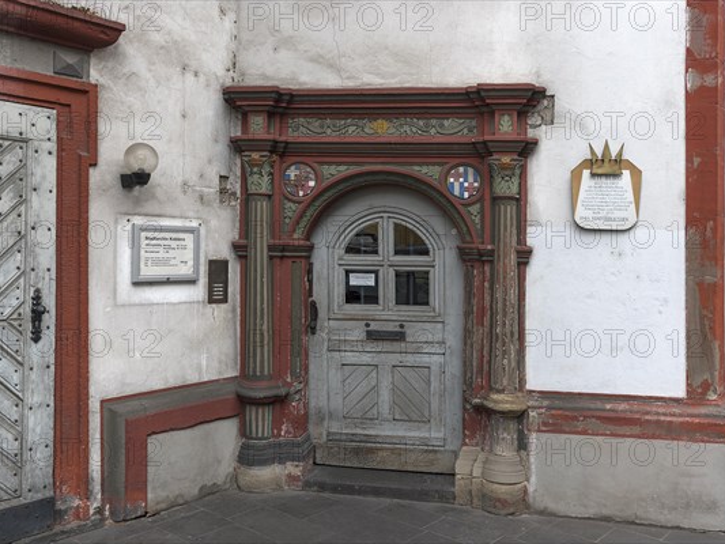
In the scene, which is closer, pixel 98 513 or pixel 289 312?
pixel 98 513

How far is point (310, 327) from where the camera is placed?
593cm

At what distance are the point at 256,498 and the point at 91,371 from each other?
1.64 m

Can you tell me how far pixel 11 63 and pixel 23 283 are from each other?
1.38 meters

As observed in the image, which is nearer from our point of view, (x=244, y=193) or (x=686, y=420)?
(x=686, y=420)

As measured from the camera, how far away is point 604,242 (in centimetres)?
511

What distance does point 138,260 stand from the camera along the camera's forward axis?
16.7 ft

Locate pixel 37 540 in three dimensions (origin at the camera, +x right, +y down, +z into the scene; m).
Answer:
(-2.10, 1.74, 4.60)

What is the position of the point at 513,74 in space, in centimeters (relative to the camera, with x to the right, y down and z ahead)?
(114, -150, 528)

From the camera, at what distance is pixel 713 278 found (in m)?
4.87

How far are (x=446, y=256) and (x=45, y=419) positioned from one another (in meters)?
3.14

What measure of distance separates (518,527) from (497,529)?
17 centimetres

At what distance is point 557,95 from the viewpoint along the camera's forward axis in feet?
17.0

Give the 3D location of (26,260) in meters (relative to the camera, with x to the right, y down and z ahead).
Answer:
(-2.16, -0.07, 4.58)

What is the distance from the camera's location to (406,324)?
574 centimetres

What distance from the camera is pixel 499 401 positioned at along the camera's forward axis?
17.0 ft

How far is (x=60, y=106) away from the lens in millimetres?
4691

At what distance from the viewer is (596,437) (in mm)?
5051

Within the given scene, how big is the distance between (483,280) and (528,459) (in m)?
1.38

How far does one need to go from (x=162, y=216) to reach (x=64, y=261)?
796 millimetres
